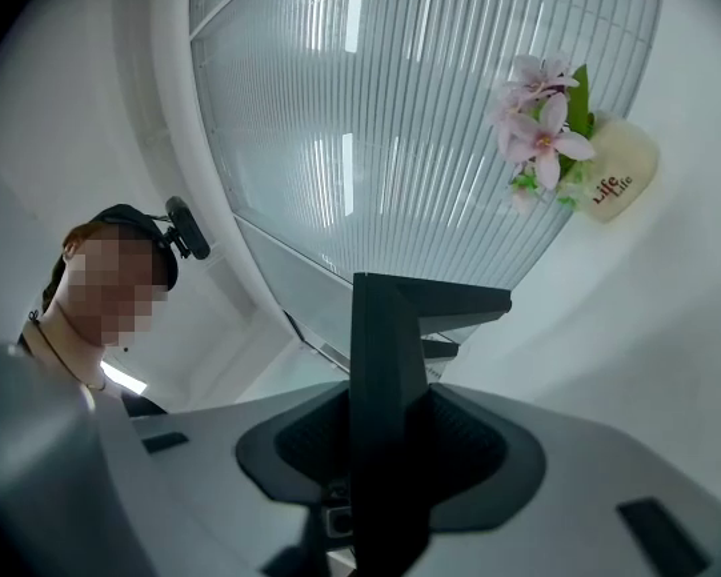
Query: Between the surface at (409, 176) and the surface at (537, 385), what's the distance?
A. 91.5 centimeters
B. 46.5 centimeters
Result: B
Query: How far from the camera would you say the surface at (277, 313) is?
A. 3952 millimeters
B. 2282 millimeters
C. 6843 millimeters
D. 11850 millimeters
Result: B
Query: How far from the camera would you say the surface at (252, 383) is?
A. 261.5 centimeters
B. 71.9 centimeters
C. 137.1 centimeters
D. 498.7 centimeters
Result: A
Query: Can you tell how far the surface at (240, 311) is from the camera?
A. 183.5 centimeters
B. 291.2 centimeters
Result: B
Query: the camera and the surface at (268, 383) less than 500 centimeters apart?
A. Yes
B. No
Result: A
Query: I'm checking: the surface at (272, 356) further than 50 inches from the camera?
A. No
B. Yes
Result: B
